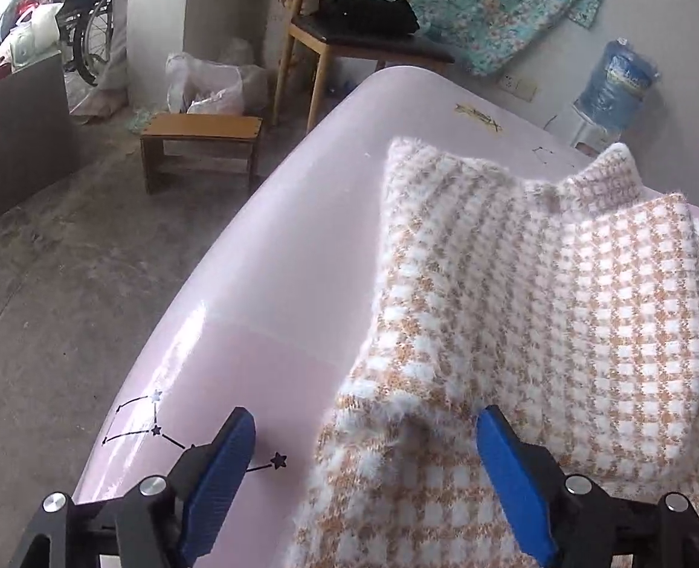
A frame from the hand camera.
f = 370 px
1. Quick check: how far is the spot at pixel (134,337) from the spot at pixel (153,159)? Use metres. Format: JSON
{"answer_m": 0.486}
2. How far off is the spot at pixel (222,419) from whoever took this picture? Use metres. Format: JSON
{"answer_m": 0.120}
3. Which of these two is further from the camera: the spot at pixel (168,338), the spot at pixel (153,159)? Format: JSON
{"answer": "spot at pixel (153,159)"}
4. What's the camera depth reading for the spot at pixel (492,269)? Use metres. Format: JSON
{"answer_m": 0.167}
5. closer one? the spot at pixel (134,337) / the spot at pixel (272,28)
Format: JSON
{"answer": "spot at pixel (134,337)"}
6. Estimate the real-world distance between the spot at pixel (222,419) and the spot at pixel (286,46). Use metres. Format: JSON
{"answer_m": 1.211}
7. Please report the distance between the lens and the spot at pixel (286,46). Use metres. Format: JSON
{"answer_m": 1.003}
